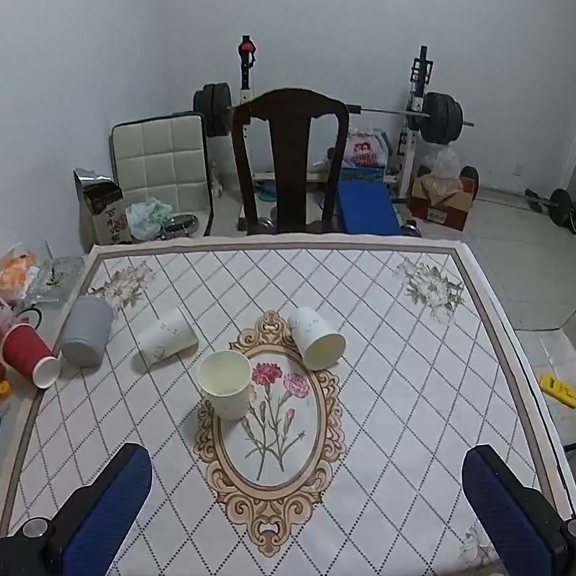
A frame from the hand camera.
With the camera turned upside down around its lens axis, which side of the red cup near (x=25, y=350) would the white paper cup near (x=320, y=345) be on, left or right?
A: right B: left
=> B
Put a dot at the midpoint of the red cup near (x=25, y=350) and the white paper cup near (x=320, y=345): is the red cup near (x=25, y=350) to the dot's left or right?
A: right B: left
=> B
